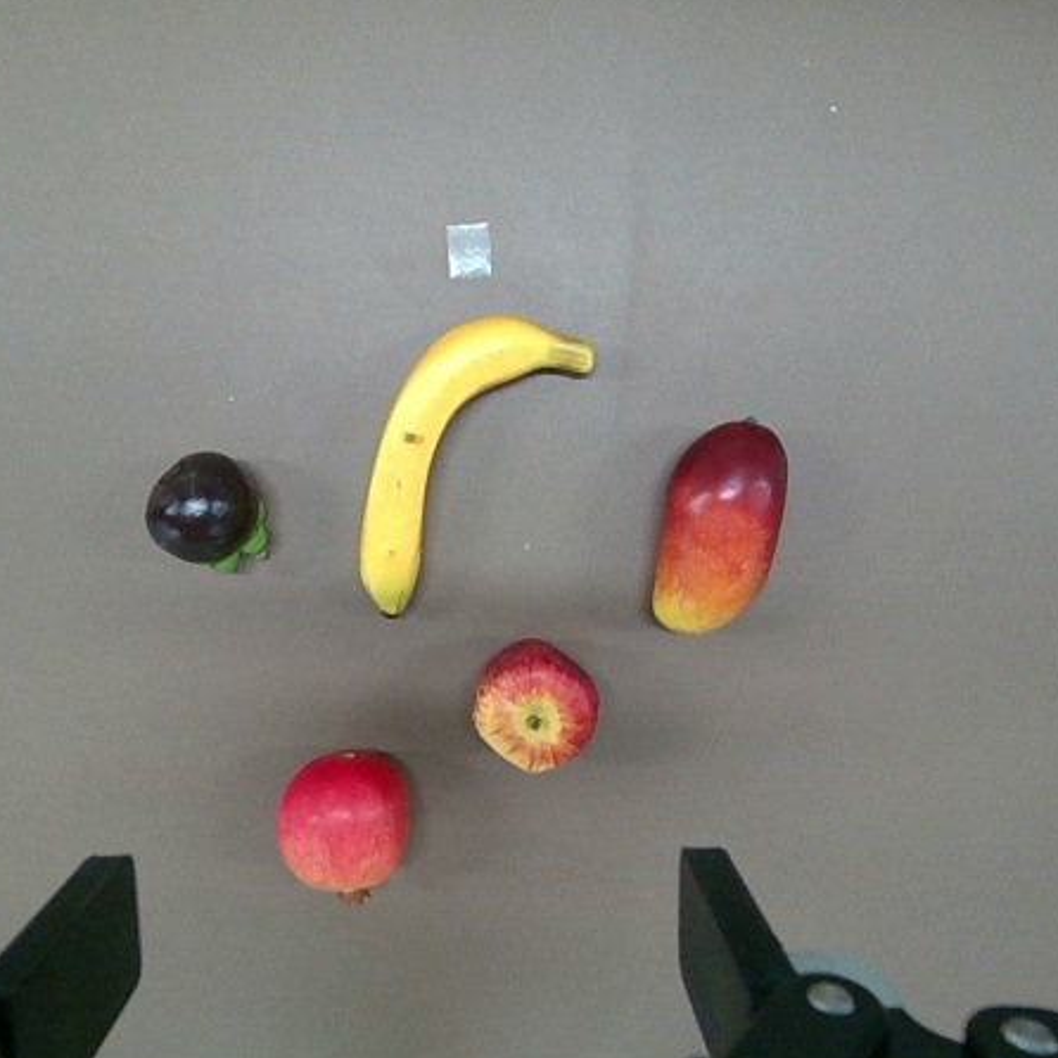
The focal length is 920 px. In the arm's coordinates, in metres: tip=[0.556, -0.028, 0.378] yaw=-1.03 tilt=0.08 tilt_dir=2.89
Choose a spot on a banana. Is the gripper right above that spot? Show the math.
Banana: pixel (482, 354)
Spot straight below the gripper: (491, 537)
Offset right in the image ≈ -0.002 m
Offset up in the image ≈ 0.105 m
Image right, in the arm's axes = (cos(yaw), sin(yaw)) = (cos(-1.03), sin(-1.03)) = (0.515, -0.857)
Image up, in the arm's axes = (-sin(yaw), cos(yaw)) = (0.857, 0.515)
Move = offset right × image right + offset up × image up = -0.002 × (0.515, -0.857) + 0.105 × (0.857, 0.515) = (0.089, 0.056) m
Target = tip + move = (0.556, -0.028) + (0.089, 0.056) = (0.645, 0.028) m
Distance to move = √(0.089² + 0.056²) = 0.105 m
Lined up (within 0.02 m)? 0.105 ≥ 0.02, so no
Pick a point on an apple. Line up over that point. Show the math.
Apple: pixel (537, 698)
Spot straight below the gripper: (491, 537)
Offset right in the image ≈ 0.026 m
Offset up in the image ≈ -0.080 m
Image right, in the arm's axes = (cos(yaw), sin(yaw)) = (cos(-1.03), sin(-1.03)) = (0.515, -0.857)
Image up, in the arm's axes = (-sin(yaw), cos(yaw)) = (0.857, 0.515)
Move = offset right × image right + offset up × image up = 0.026 × (0.515, -0.857) + (-0.080) × (0.857, 0.515) = (-0.055, -0.063) m
Target = tip + move = (0.556, -0.028) + (-0.055, -0.063) = (0.501, -0.091) m
Distance to move = √((-0.055)² + (-0.063)²) = 0.084 m
Already lined up (within 0.02 m)? 0.084 ≥ 0.02, so no
